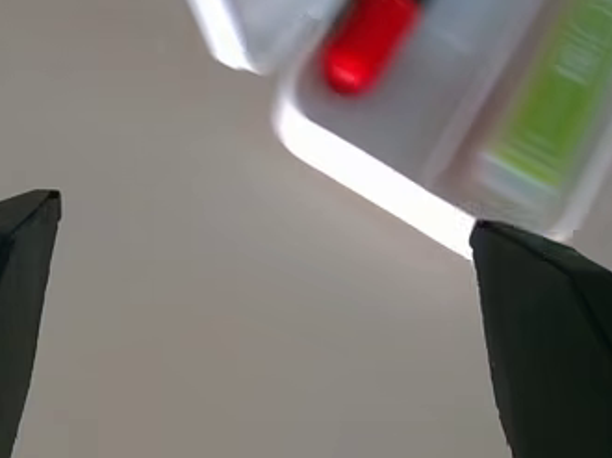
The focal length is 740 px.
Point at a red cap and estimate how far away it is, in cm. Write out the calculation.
Position in the image: (384, 13)
Edges: (343, 23), (392, 56)
Size in the image = √((392 − 343)² + (56 − 23)²) = 59 px
True size ≈ 1.7 cm
Depth = focal length × true size ÷ size in the image = 740 × 1.7 ÷ 59 = 21.3 cm
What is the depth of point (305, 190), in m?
0.204
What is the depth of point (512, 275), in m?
0.106
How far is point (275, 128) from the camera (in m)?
0.210
